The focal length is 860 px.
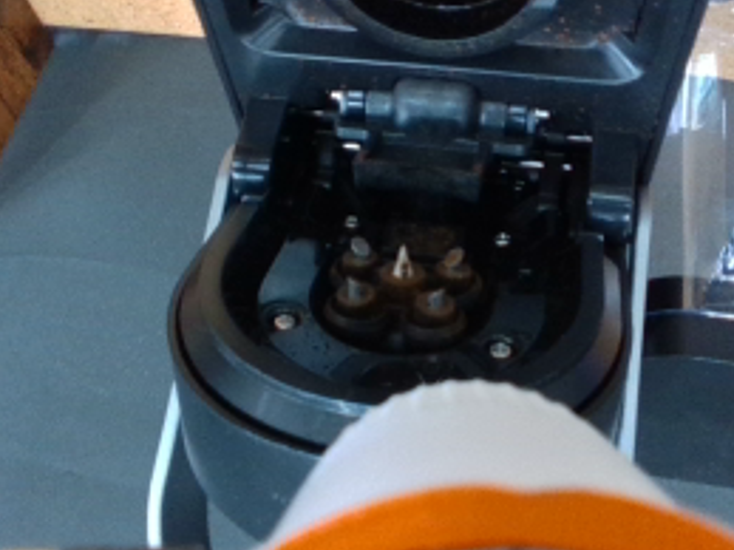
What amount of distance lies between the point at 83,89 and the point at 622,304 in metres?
0.530

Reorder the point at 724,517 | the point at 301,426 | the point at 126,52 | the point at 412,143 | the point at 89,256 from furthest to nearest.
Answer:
the point at 126,52, the point at 89,256, the point at 724,517, the point at 412,143, the point at 301,426

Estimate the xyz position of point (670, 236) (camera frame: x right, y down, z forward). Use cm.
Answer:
(10.2, -1.3, 29.1)

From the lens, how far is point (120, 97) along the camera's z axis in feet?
2.060

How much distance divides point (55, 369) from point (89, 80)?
235 millimetres

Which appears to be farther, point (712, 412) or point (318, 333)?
point (712, 412)

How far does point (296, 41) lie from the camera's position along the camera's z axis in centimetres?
22.4

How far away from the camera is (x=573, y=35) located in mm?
210

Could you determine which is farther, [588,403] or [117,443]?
[117,443]

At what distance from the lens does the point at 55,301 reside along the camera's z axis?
543 millimetres

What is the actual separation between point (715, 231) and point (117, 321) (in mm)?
368

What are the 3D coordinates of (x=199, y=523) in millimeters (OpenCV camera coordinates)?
(-46, 69, 246)

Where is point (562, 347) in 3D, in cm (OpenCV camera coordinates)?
(4.1, 1.5, 18.2)

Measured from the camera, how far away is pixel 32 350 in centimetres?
52.8

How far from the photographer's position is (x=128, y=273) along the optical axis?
0.546 m

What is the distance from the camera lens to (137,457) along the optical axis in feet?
1.588

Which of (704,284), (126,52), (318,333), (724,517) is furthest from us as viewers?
(126,52)

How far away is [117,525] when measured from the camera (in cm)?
46.6

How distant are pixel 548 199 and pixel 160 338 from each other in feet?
1.096

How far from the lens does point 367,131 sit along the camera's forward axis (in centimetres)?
22.8

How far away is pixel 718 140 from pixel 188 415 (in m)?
0.192

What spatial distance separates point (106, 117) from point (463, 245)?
1.517ft
